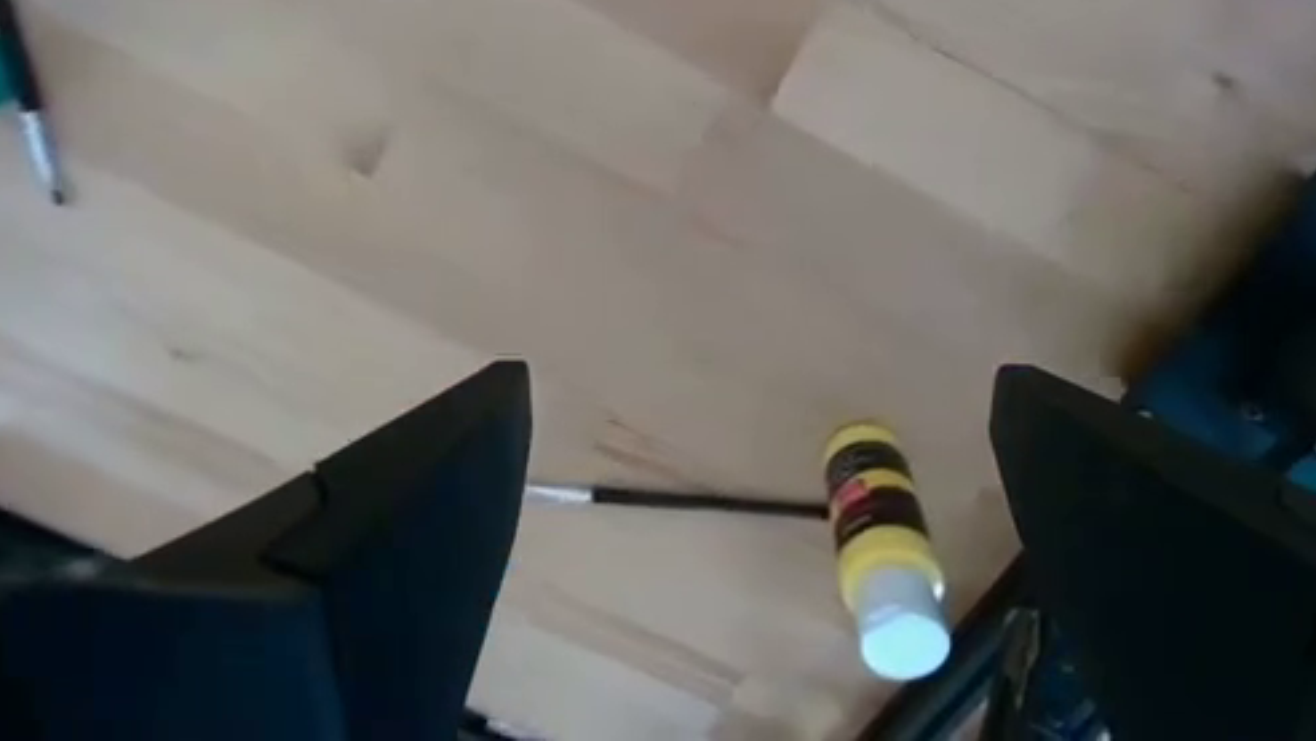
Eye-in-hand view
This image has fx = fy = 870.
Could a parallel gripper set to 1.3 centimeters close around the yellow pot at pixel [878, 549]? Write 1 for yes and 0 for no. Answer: 0
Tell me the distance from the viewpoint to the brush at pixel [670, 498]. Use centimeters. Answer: 36.6 centimeters
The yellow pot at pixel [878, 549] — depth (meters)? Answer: 0.286 meters
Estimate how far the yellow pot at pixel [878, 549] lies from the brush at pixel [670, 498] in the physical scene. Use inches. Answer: 4.2 inches
